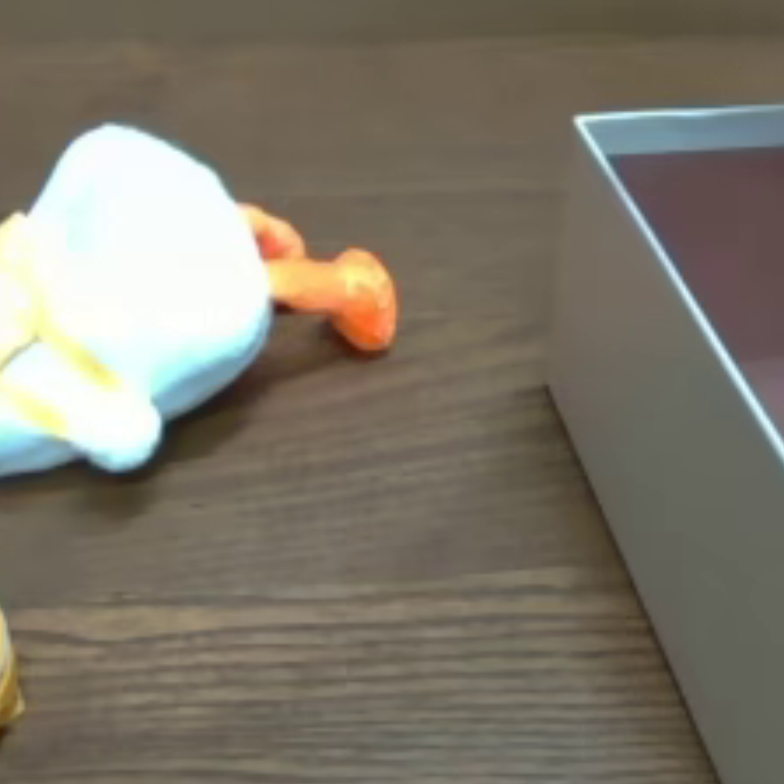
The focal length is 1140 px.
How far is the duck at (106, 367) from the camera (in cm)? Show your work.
Real size ~ 7.5 cm
Edges: (31, 209), (149, 455)
Size in the image = sqrt((149 - 31)**2 + (455 - 209)**2) = 273 px
Distance = focal length * real size / size in the image = 1140 * 7.5 / 273 = 31.3 cm
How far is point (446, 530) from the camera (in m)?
0.32
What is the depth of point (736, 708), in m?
0.25
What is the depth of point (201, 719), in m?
0.27
